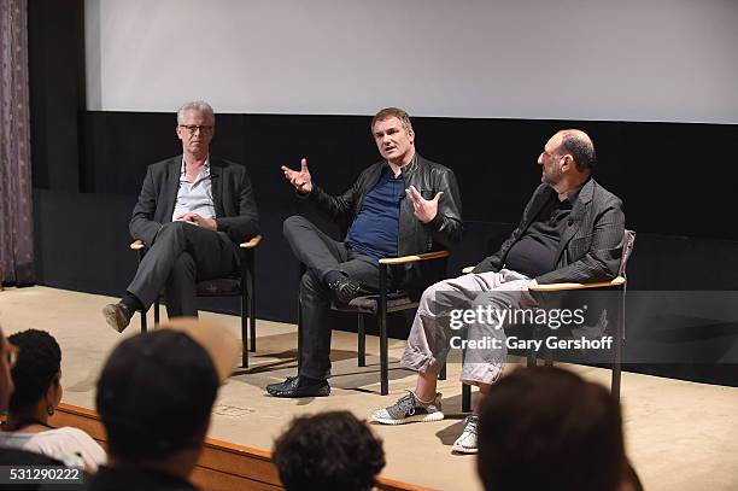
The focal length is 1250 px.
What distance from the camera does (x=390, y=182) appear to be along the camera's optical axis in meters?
5.34

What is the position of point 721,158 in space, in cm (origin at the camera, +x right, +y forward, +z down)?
(148, 525, -36)

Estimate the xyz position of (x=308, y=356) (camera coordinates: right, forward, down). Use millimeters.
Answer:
(-249, 5121, 454)

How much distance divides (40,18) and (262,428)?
164 inches

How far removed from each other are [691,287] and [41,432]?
3.48 m

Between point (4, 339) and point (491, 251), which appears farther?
point (491, 251)

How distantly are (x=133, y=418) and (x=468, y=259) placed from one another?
4405 millimetres

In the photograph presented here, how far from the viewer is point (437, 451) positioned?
4363 mm

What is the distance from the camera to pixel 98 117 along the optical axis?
790 centimetres

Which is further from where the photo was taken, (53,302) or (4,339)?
(53,302)

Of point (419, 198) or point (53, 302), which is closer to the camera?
point (419, 198)

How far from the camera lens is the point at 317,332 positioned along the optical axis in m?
5.12

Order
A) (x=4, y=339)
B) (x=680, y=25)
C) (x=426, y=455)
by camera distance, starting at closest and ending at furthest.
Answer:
(x=4, y=339) < (x=426, y=455) < (x=680, y=25)

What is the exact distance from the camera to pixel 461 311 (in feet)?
15.6

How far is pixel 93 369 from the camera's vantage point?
5672mm

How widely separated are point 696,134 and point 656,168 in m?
0.23

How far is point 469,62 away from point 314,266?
1.59 meters

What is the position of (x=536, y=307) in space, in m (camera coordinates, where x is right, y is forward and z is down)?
(0.61, 4.57, 0.22)

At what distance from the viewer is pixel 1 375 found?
2.11 meters

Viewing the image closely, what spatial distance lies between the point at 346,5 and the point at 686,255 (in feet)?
7.71

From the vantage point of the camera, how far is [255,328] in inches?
242

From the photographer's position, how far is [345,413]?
2178mm

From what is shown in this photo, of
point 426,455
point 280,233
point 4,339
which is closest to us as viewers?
point 4,339
